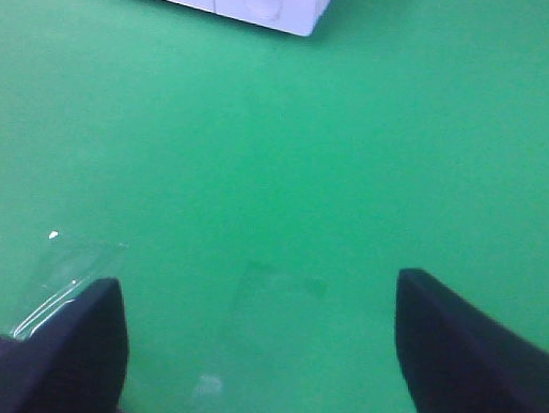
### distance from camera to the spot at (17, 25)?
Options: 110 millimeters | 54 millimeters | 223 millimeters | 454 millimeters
454 millimeters

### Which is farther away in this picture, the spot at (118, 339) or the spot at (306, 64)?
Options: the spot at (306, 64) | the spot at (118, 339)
the spot at (306, 64)

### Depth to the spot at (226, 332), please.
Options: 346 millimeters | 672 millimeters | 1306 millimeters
346 millimeters

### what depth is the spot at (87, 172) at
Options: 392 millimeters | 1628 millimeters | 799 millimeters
392 millimeters

